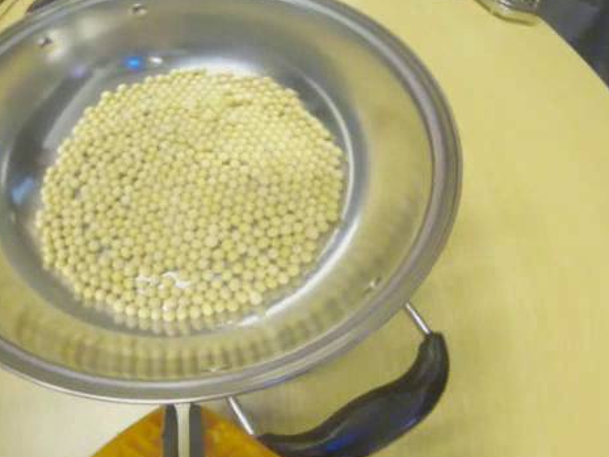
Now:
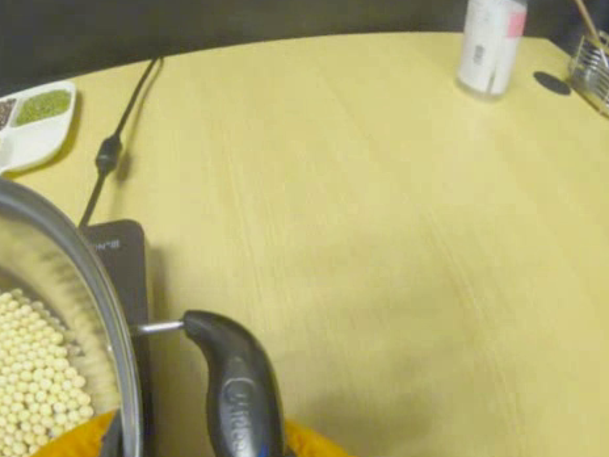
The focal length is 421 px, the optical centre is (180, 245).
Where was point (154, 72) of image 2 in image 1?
out of view
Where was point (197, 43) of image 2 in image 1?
out of view
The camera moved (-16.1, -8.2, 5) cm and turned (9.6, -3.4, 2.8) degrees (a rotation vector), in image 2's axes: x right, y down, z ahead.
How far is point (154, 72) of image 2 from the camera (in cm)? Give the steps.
Same point in image 1: out of view, so can't triangulate
Estimated depth: about 48.1 cm
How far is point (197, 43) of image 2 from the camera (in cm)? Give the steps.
Same point in image 1: out of view, so can't triangulate
Estimated depth: about 48.8 cm
